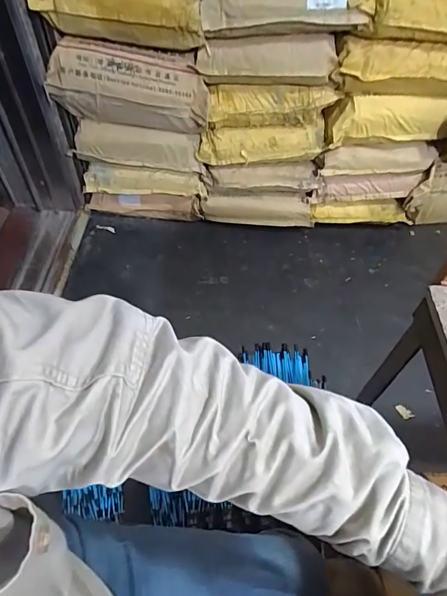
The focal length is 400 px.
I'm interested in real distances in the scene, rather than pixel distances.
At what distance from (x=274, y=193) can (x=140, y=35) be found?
62.9 centimetres

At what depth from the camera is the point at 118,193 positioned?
4.599 feet

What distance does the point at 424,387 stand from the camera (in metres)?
1.075

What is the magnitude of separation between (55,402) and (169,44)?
1.137 metres

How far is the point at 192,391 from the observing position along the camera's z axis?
23.7 centimetres

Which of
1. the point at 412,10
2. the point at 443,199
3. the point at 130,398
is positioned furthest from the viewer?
the point at 443,199

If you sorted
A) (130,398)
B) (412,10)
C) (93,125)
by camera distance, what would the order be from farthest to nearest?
1. (93,125)
2. (412,10)
3. (130,398)

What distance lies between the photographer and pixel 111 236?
1510 millimetres

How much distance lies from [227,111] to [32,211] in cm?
84.6

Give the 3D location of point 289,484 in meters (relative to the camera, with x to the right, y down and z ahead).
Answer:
(0.040, 0.112, 0.239)

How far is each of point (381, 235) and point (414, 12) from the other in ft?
2.288

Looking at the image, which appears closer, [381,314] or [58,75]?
[58,75]

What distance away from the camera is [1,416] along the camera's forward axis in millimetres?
176

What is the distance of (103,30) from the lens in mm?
1047

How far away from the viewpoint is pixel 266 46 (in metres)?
1.119

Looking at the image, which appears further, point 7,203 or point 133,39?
point 7,203

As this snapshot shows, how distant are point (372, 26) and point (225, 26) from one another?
1.277 ft

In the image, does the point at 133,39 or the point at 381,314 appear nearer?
the point at 133,39

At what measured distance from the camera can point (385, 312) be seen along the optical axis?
4.412 feet

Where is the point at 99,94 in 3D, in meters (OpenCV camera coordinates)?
(-0.351, -0.576, 1.135)

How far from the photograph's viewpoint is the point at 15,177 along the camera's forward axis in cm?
140.7

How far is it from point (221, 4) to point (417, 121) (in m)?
0.668

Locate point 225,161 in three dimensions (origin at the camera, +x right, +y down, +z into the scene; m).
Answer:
(0.008, -0.459, 1.337)
